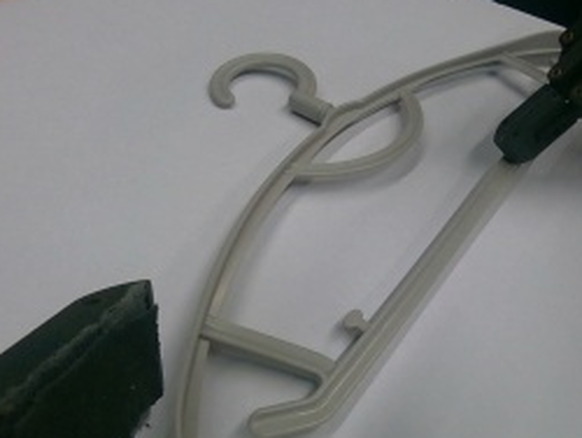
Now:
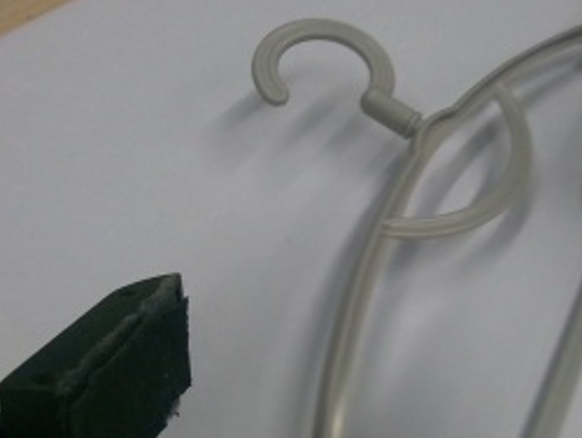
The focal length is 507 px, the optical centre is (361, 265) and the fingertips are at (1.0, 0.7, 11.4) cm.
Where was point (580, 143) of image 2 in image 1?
[473, 125]
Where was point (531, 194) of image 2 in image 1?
[422, 154]
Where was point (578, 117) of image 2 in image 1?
[474, 109]
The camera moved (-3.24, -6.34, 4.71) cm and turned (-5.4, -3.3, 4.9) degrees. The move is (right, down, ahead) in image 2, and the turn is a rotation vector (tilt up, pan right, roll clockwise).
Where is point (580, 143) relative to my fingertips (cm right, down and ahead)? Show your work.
Match in image 1: (473, 125)
Lens distortion: small
With the camera's turn undone = (473, 125) rotated by (5.4, 3.3, -4.9) degrees = (493, 59)
Shift in x = 493 − 580 = -87 px
Pixels from centre = 493 − 361 = 132 px
Depth = (focal length × move right − pixels from centre × move ahead) / shift = (507 × (-3.24) − 132 × 4.71) / (-87) = (-1642.68 − 621.72) / (-87) = -2264.4 / (-87) = 26.0 cm
Right of the camera = (x − centre x) × depth / focal length = (580 − 361) × 26.0 / 507 = 11.2 cm
Down from the camera = (y − centre y) × depth / focal length = (143 − 265) × 26.0 / 507 = -6.3 cm
From the fingertips = (right, down, depth) − fingertips = (11.2, -6.3, 26.0) − (1.0, 0.7, 11.4) = (10.2, -7.0, 14.6) cm
Between the fingers? no
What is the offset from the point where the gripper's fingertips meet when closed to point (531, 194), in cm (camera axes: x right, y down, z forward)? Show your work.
Match in image 1: (422, 154)
Lens distortion: small
With the camera's turn undone = (422, 154) rotated by (5.4, 3.3, -4.9) degrees = (442, 95)
Shift in y = 95 − 194 = -99 px
Pixels from centre = 95 − 265 = -170 px
Depth = (focal length × move down − pixels from centre × move ahead) / shift = (507 × (-6.34) − (-170) × 4.71) / (-99) = (-3214.38 − (-800.7)) / (-99) = -2413.68 / (-99) = 24.4 cm
Right of the camera = (x − centre x) × depth / focal length = (531 − 361) × 24.4 / 507 = 8.2 cm
Down from the camera = (y − centre y) × depth / focal length = (194 − 265) × 24.4 / 507 = -3.4 cm
From the fingertips = (right, down, depth) − fingertips = (8.2, -3.4, 24.4) − (1.0, 0.7, 11.4) = (7.2, -4.1, 13.0) cm
Between the fingers? no
